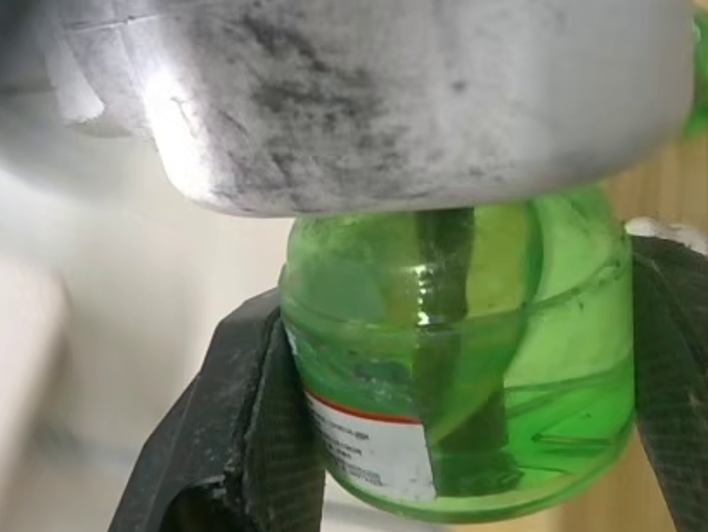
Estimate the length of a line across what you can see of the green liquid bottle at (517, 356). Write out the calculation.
Actual size ≈ 3.8 cm
Opposite edges: (302, 380), (634, 343)
Apparent size = √((634 - 302)² + (380 - 343)²) = 334 px
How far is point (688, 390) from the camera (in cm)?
6.8
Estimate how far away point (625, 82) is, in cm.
5.6
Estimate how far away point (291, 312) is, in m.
0.077
